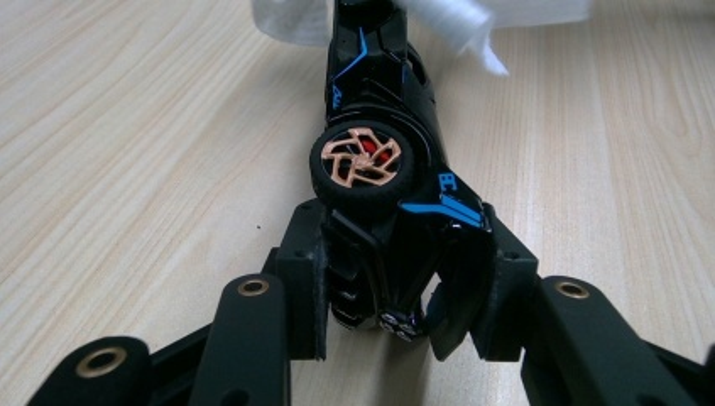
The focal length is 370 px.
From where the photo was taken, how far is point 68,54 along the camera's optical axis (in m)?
0.21

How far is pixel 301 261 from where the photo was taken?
0.235 feet

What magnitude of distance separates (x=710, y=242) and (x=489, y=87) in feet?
0.38

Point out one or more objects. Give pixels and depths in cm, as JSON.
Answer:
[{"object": "toy car", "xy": [379, 159], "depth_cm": 9.1}]

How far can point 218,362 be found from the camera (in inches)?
1.97

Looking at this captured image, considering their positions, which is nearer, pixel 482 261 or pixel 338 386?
pixel 482 261

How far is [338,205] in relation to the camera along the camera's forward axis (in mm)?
86

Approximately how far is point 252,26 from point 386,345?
203 mm

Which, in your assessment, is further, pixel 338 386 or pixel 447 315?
pixel 338 386

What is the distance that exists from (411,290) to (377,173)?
2.8 cm

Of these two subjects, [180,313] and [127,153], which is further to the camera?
[127,153]

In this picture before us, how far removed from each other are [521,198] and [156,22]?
0.770ft

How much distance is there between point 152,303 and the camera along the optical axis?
12.5cm

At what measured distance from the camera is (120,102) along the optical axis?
184 millimetres

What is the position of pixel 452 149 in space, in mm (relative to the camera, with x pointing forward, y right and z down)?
(169, 43, -24)

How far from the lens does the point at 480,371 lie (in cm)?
11.4

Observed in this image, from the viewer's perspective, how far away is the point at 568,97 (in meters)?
0.19

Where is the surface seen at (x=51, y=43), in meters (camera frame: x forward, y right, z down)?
(0.212, -0.178, -0.093)
